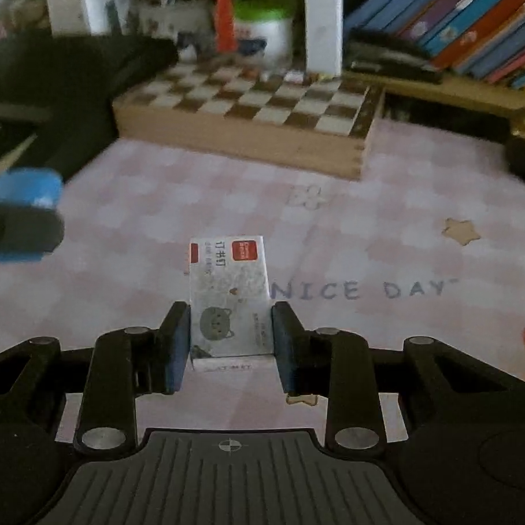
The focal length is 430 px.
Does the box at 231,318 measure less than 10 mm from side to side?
no

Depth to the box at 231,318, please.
The depth is 0.142 m.

